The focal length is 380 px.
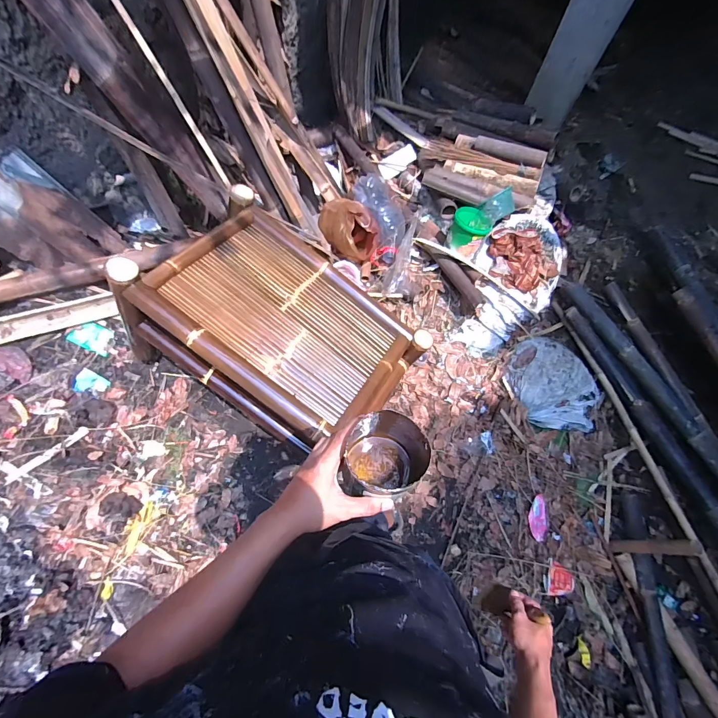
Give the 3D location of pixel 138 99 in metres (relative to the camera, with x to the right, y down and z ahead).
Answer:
(-0.703, -0.821, 1.304)

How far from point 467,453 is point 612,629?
0.96 m

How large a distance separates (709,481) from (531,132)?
6.045 ft

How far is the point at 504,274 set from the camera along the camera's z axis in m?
1.76

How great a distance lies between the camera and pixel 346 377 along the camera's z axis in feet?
3.91

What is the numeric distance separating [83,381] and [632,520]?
2.39 metres

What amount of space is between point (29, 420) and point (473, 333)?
5.878 feet

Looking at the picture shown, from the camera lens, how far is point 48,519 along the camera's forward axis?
121.5cm

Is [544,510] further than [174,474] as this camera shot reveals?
Yes

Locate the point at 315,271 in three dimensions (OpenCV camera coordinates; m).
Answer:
(-0.145, -0.293, 1.330)

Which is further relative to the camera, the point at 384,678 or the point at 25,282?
the point at 25,282

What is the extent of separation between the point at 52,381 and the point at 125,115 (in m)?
0.95

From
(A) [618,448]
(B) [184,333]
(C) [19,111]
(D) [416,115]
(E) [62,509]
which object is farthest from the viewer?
(D) [416,115]

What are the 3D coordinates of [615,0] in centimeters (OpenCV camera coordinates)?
(101.4, -140.0, 157.0)

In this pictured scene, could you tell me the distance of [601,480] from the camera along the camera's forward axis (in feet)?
5.87

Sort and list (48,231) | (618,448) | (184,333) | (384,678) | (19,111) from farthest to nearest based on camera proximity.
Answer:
(618,448)
(48,231)
(19,111)
(184,333)
(384,678)

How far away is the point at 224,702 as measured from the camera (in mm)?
196

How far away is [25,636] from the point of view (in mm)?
1038

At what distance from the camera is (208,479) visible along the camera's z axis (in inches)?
53.01

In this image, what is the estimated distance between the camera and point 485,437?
1.68 m

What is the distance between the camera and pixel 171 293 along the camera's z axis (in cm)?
111.7

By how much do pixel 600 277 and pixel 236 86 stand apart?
6.999 feet

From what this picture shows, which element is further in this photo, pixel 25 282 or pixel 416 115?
pixel 416 115
